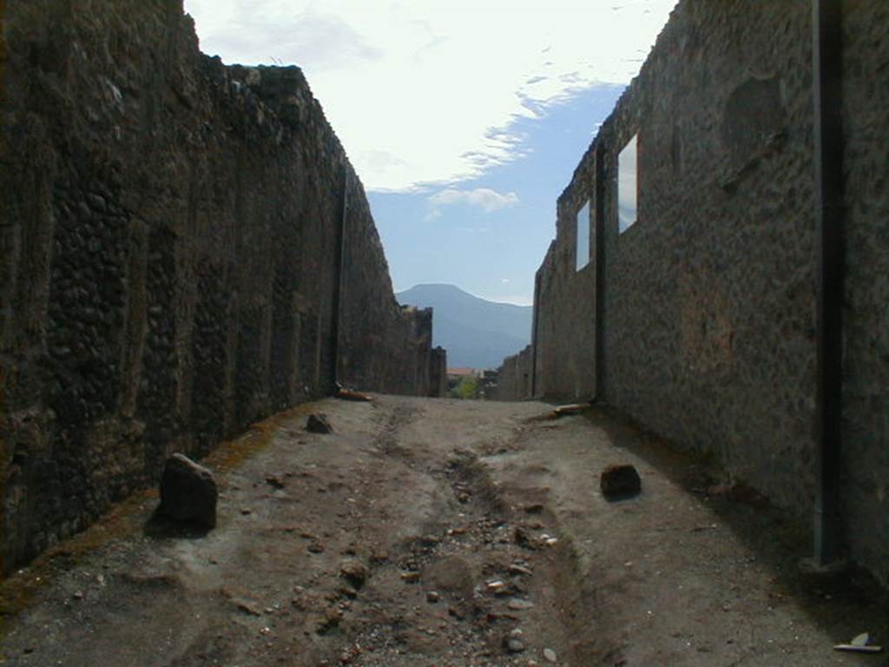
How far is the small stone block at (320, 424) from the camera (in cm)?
793.0
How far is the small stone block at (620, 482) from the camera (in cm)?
573.4
